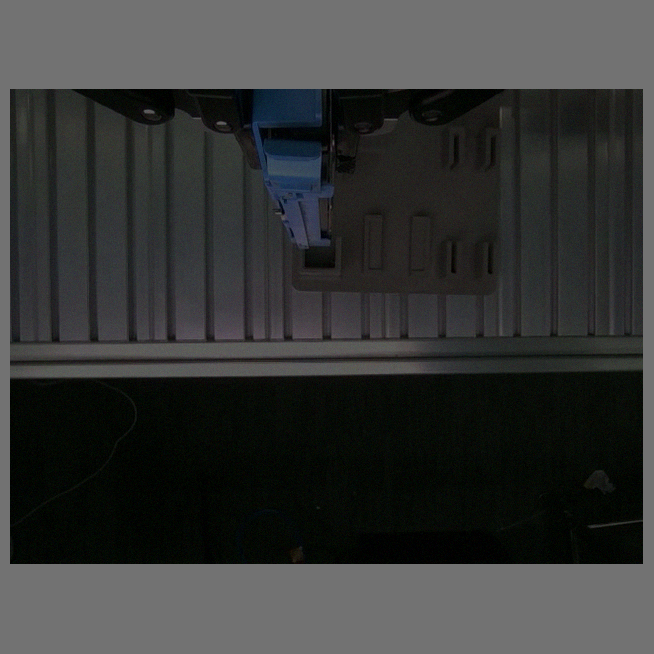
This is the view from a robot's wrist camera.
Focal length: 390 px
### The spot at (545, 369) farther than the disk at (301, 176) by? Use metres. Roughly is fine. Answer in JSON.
{"result_m": 0.28}

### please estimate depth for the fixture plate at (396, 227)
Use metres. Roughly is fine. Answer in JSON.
{"result_m": 0.39}

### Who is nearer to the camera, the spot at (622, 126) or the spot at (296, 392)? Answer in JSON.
{"result": "spot at (622, 126)"}

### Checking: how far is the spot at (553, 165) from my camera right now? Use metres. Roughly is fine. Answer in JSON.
{"result_m": 0.40}

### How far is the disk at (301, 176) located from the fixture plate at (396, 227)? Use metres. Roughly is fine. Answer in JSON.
{"result_m": 0.28}

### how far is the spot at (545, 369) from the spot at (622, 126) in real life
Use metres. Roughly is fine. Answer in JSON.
{"result_m": 0.27}

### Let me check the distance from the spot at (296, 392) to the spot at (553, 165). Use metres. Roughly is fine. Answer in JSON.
{"result_m": 0.97}

